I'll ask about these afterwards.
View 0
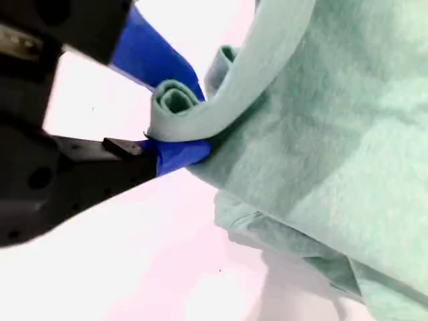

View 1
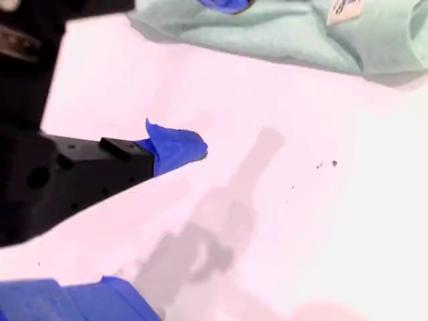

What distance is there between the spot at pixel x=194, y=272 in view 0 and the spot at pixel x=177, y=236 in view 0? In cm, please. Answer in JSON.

{"estimate_cm": 3.8}

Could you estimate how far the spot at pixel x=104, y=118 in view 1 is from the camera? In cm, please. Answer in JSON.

{"estimate_cm": 24.3}

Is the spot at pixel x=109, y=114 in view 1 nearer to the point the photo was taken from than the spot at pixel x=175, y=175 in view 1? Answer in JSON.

{"estimate": false}

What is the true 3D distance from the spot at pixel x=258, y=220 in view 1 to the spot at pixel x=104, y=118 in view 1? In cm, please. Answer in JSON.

{"estimate_cm": 16.3}

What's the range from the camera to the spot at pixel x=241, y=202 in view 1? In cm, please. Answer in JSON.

{"estimate_cm": 17.3}

